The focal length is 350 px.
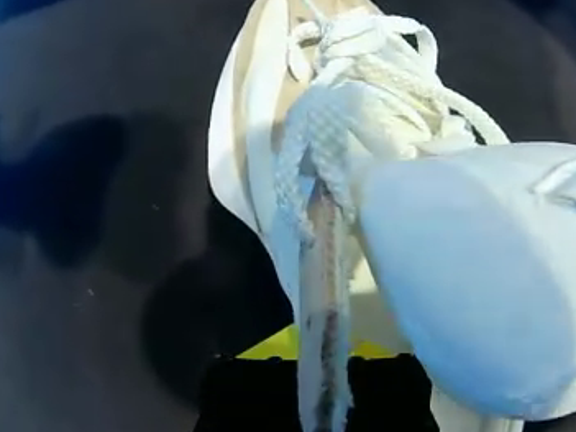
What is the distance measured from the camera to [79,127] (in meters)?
0.208

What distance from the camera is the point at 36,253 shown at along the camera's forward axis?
20.7 centimetres

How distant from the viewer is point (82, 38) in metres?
0.212

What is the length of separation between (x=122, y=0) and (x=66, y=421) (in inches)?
13.16

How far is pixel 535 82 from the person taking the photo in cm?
18.9

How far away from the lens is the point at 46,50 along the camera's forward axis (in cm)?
21.5

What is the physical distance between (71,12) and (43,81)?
2.55 inches

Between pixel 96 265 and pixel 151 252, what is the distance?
0.148 ft

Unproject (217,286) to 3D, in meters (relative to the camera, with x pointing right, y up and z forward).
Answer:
(-0.041, -0.041, 0.197)

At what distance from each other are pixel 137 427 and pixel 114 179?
0.568 ft

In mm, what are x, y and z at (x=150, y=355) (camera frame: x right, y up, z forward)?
(-89, -90, 198)

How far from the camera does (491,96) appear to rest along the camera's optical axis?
0.191 metres

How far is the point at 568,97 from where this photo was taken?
0.187 meters

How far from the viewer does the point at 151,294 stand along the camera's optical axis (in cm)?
19.9

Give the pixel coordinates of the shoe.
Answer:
(288, 114)
